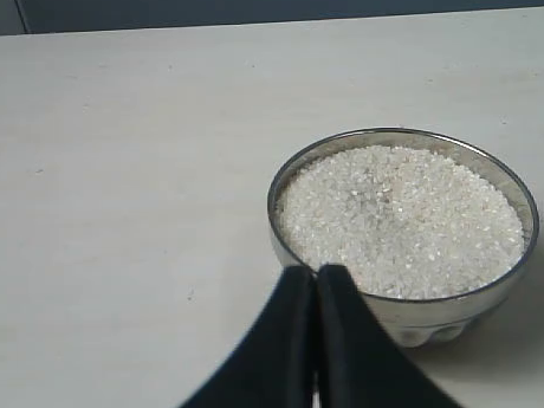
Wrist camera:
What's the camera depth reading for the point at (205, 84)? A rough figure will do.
about 55 centimeters

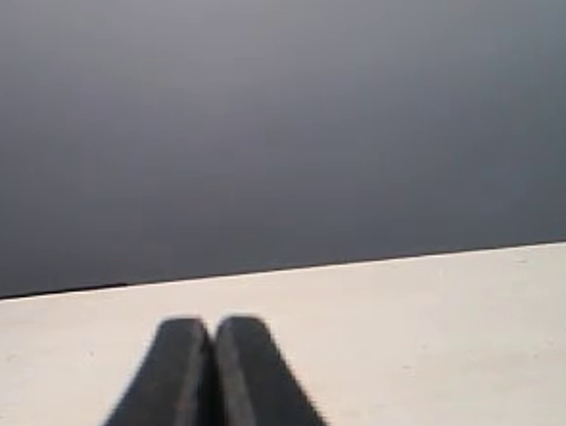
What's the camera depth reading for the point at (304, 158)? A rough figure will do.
about 112 centimeters

